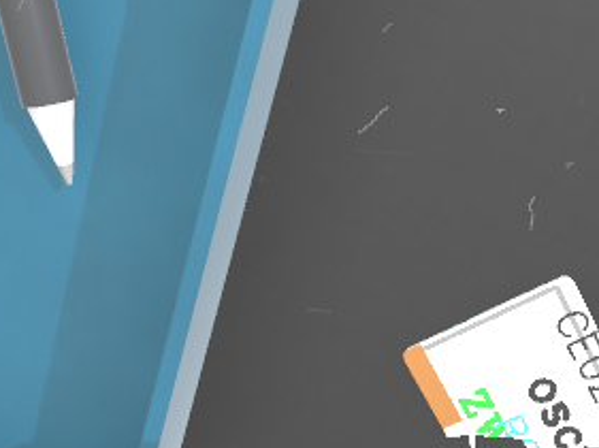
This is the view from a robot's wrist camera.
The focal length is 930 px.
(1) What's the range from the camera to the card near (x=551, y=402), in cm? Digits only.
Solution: 27.2
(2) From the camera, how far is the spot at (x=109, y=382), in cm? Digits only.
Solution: 28.2
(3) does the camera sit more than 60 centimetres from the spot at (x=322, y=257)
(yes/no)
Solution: No
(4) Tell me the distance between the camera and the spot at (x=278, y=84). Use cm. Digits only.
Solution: 25.0
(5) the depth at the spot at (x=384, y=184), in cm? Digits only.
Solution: 25.6
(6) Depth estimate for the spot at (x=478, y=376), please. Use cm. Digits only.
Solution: 27.1
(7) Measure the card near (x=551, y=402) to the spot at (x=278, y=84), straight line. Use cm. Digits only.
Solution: 12.2
